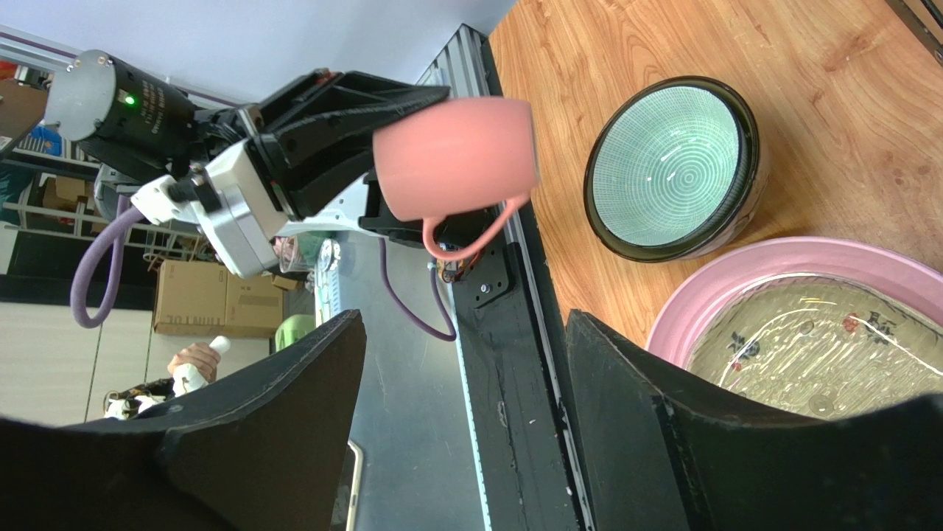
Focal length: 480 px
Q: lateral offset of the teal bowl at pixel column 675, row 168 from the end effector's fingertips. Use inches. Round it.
6 inches right
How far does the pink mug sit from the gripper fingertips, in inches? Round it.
7 inches
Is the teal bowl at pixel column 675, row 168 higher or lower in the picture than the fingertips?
higher
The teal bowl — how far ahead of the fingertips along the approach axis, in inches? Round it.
7 inches
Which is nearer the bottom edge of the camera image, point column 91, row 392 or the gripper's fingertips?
point column 91, row 392
